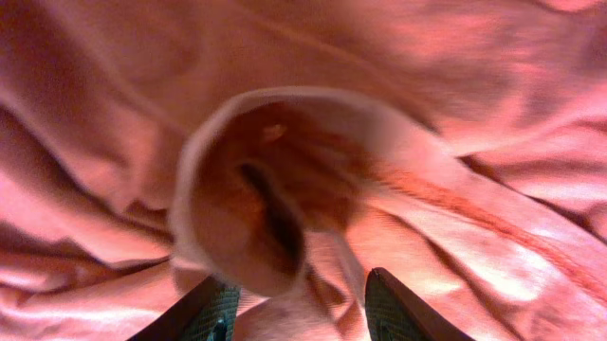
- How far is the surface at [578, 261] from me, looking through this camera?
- about 12.6 centimetres
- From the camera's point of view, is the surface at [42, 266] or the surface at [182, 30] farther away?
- the surface at [42, 266]
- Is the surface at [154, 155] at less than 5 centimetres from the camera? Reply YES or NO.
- NO
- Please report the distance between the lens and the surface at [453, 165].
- about 10.8 centimetres
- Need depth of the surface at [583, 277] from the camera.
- about 12.8 centimetres
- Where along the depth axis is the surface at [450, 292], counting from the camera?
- about 12.9 centimetres
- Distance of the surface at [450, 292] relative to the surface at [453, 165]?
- about 5.8 centimetres
